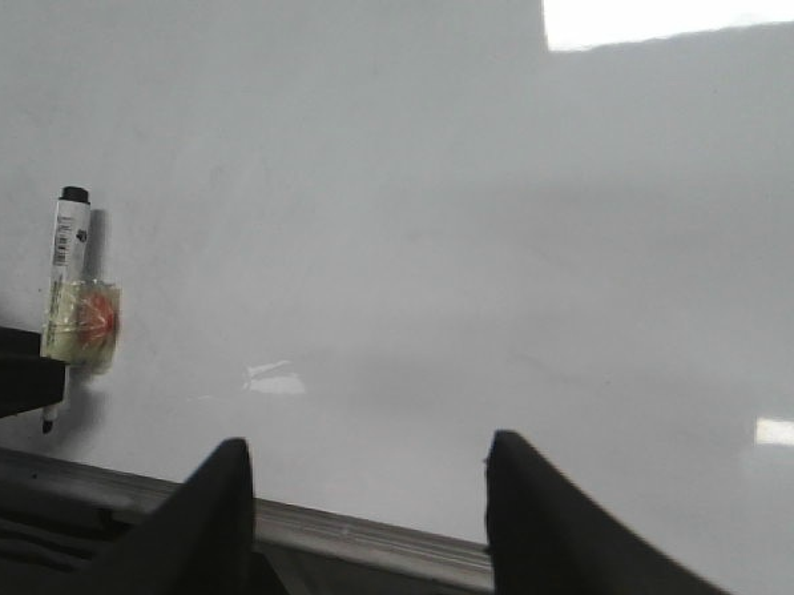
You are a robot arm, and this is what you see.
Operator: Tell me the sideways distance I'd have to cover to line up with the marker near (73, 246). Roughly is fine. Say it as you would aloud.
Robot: left one hundred sixty-five millimetres
